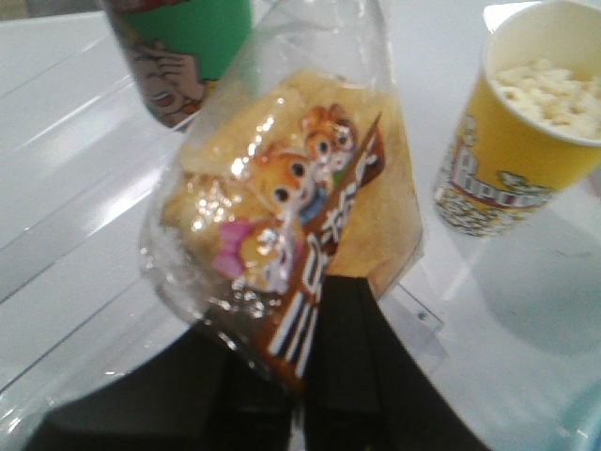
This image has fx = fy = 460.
Need depth of the spot at pixel (361, 306) from the camera. (in centimetres)
Answer: 10.1
In three-dimensional space, how far apart are the spot at pixel (361, 306) and the spot at pixel (362, 99) (centimetres)?
Answer: 7.1
Please identify which of the spot at pixel (426, 280) and the spot at pixel (183, 31) is nearest the camera.
Answer: spot at pixel (183, 31)
Depth estimate for the spot at pixel (362, 99), please. (in centimetres)
Answer: 14.5
Of the spot at pixel (202, 242) and the spot at pixel (539, 184), which one is farther from the camera?
Answer: spot at pixel (539, 184)
